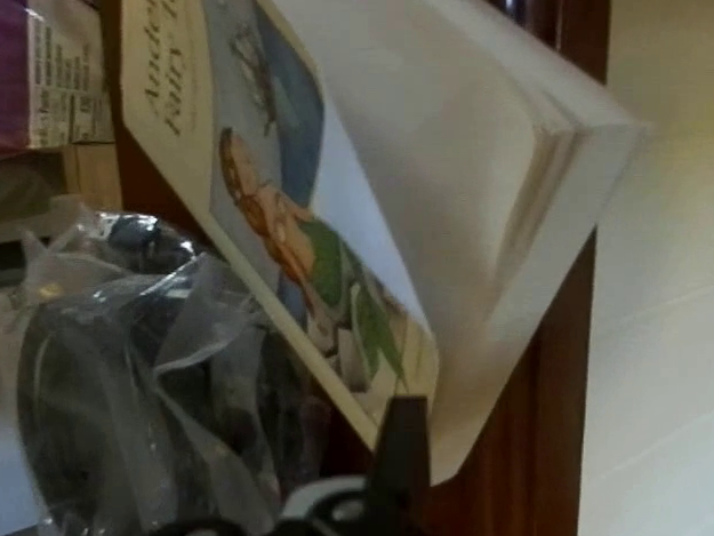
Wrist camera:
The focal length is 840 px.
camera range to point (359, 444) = 0.280 meters
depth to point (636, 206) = 0.393 meters
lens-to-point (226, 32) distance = 0.243 meters
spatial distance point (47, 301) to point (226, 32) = 0.143 meters
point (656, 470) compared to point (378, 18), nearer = point (378, 18)
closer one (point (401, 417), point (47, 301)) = point (401, 417)
